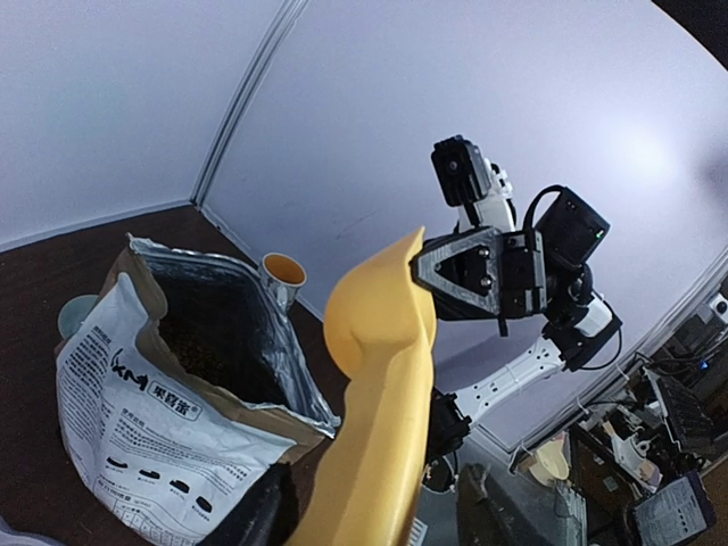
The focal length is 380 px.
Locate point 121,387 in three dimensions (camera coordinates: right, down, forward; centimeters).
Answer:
(-18.0, 7.3, 22.5)

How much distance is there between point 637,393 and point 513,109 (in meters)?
0.626

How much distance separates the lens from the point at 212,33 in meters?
0.596

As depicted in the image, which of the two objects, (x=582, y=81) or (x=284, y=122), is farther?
(x=284, y=122)

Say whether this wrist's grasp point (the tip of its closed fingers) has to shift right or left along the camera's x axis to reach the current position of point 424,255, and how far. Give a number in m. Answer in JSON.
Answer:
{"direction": "right", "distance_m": 0.030}

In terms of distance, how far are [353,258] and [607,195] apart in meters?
0.534

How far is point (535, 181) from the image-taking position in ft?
2.118

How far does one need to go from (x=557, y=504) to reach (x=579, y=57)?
37.09 inches

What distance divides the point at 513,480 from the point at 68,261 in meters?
0.995

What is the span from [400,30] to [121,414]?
76.4 cm

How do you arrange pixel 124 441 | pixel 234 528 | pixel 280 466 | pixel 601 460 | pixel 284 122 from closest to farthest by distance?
pixel 234 528 → pixel 280 466 → pixel 124 441 → pixel 284 122 → pixel 601 460

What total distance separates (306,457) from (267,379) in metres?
0.309

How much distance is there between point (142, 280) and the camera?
253 millimetres

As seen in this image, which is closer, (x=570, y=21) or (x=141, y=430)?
(x=141, y=430)

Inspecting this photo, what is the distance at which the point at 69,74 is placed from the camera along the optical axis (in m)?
0.403

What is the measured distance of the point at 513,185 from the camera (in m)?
0.662

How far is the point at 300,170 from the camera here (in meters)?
0.806

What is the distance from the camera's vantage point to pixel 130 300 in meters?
0.260

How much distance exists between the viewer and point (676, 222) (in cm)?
56.0

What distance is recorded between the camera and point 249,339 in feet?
1.032

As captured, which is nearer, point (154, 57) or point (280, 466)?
point (280, 466)

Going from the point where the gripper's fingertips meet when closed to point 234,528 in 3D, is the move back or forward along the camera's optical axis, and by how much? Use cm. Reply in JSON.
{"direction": "back", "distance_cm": 3.2}

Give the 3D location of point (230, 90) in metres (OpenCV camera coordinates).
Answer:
(-0.331, -0.445, 0.762)

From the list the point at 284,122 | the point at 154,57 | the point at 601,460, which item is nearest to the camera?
the point at 154,57

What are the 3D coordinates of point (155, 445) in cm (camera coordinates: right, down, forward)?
(-16.3, 12.0, 23.6)

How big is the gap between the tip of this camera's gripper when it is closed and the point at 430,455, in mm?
545

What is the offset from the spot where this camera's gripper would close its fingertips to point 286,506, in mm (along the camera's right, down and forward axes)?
(-23, 3, -9)
